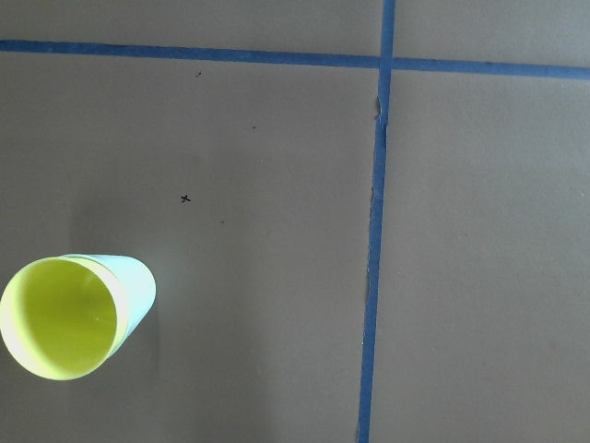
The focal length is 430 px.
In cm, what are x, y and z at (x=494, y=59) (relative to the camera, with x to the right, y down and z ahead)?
(16.8, -13.6, 36.0)

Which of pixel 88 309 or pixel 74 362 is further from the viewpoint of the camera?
pixel 88 309

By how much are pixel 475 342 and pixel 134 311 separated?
28.0 cm

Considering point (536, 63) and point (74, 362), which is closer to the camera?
point (74, 362)

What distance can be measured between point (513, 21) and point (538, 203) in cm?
15.5

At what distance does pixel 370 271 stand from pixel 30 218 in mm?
295

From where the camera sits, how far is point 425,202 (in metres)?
0.364

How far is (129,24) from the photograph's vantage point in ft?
1.183

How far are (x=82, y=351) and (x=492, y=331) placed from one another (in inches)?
12.90

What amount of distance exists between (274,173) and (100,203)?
15.1 cm

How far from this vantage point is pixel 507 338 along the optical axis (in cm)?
36.8

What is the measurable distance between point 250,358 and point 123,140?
0.216 meters

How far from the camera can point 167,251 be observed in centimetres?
36.6

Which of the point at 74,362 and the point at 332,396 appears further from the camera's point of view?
the point at 332,396

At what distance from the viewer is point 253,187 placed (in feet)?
1.195

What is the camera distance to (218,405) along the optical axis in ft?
1.215

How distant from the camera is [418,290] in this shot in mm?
366

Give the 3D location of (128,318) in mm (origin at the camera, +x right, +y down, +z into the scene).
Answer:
(-112, 66, 286)

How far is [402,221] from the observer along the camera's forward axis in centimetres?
36.5

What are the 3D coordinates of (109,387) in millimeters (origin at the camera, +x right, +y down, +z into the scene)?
(-162, 145, 370)

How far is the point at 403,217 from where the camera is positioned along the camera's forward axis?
36.5 cm
